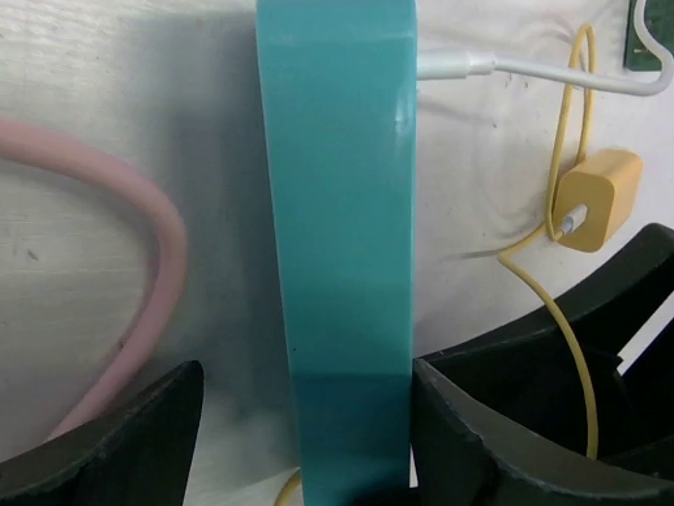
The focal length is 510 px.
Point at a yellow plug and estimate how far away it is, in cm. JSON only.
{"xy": [601, 184], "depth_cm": 24.0}
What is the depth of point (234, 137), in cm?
13.8
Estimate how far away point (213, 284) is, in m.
0.147
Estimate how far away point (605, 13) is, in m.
0.253
